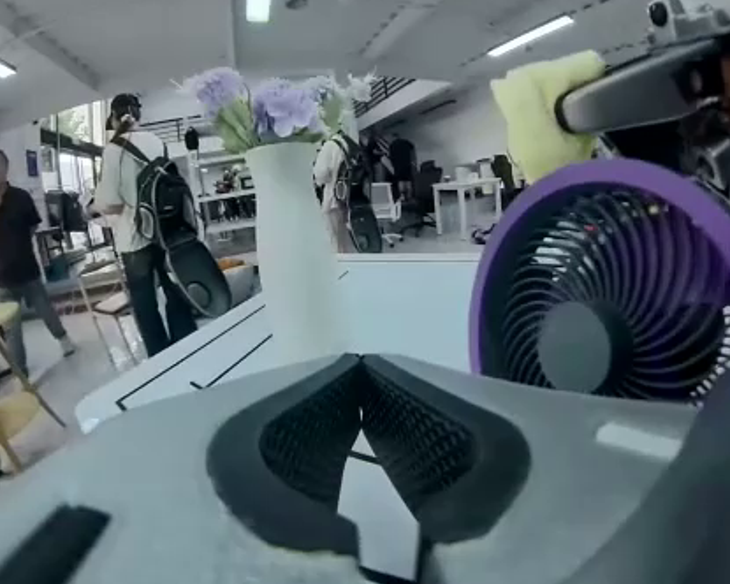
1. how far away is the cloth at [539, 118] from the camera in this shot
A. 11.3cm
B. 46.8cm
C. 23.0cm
A
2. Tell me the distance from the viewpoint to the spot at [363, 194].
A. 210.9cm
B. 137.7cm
A
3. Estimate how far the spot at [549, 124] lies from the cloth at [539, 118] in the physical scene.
0.7cm
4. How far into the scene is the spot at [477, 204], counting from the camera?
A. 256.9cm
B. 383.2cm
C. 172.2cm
B
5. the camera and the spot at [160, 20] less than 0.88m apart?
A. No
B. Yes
A
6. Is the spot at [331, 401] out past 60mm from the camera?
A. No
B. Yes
B
